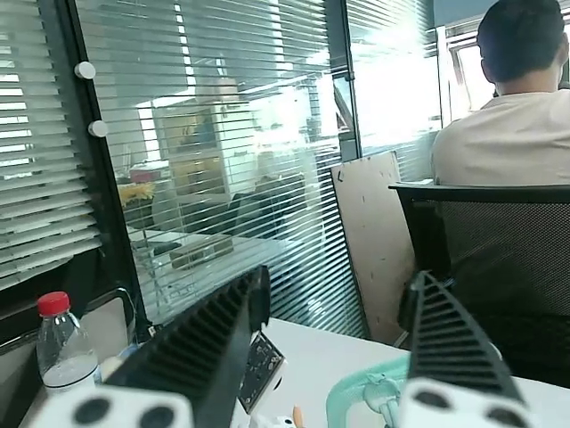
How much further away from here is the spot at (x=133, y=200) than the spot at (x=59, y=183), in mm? The gap is 118mm.
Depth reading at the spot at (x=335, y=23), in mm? Around 1285mm.
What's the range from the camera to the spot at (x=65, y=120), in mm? I'd estimate 714mm.
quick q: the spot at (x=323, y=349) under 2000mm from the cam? yes
